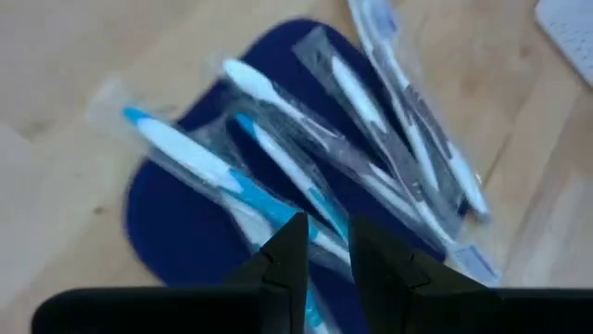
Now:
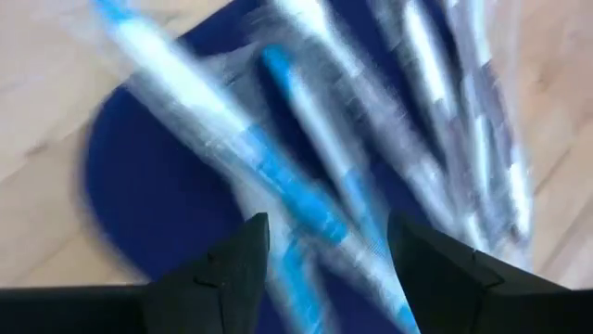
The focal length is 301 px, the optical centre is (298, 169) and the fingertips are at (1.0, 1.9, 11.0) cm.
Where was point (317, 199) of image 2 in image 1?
[289, 209]
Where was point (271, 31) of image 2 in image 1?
[233, 102]
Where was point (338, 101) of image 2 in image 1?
[293, 138]
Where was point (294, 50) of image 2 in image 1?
[254, 111]
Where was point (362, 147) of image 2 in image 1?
[319, 167]
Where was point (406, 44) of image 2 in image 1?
[339, 86]
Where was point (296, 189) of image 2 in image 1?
[272, 204]
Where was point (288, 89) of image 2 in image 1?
[256, 137]
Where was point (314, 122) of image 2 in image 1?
[277, 155]
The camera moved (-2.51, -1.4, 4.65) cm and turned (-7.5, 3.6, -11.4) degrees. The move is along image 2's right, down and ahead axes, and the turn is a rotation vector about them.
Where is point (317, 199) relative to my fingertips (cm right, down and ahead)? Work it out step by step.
In image 1: (289, 209)
Lens distortion: small
Corrected for the turn = (289, 209) rotated by (7.5, -3.6, 11.4) degrees = (266, 165)
Shift in x = 266 - 317 = -51 px
Pixels from centre = 266 - 298 = -32 px
Depth = (focal length * move right - pixels from centre * move ahead) / shift = (301 * (-2.51) - (-32) * 4.65) / (-51) = (-755.51 - (-148.8)) / (-51) = -606.71 / (-51) = 11.9 cm
Right of the camera = (x - centre x) * depth / focal length = (317 - 298) * 11.9 / 301 = 0.8 cm
Down from the camera = (y - centre y) * depth / focal length = (199 - 169) * 11.9 / 301 = 1.2 cm
From the fingertips = (right, down, depth) - fingertips = (0.8, 1.2, 11.9) - (1.0, 1.9, 11.0) = (-0.2, -0.7, 0.9) cm
Would closing now pinch that exact spot? maybe
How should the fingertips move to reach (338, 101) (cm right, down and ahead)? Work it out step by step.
In image 1: (293, 138)
Lens distortion: small
Corrected for the turn = (293, 138) rotated by (7.5, -3.6, 11.4) degrees = (284, 95)
Shift in x = 284 - 338 = -54 px
Pixels from centre = 284 - 298 = -14 px
Depth = (focal length * move right - pixels from centre * move ahead) / shift = (301 * (-2.51) - (-14) * 4.65) / (-54) = (-755.51 - (-65.1)) / (-54) = -690.41 / (-54) = 12.8 cm
Right of the camera = (x - centre x) * depth / focal length = (338 - 298) * 12.8 / 301 = 1.7 cm
Down from the camera = (y - centre y) * depth / focal length = (101 - 169) * 12.8 / 301 = -2.9 cm
From the fingertips = (right, down, depth) - fingertips = (1.7, -2.9, 12.8) - (1.0, 1.9, 11.0) = (0.7, -4.8, 1.8) cm
Would closing now pinch that exact spot? no
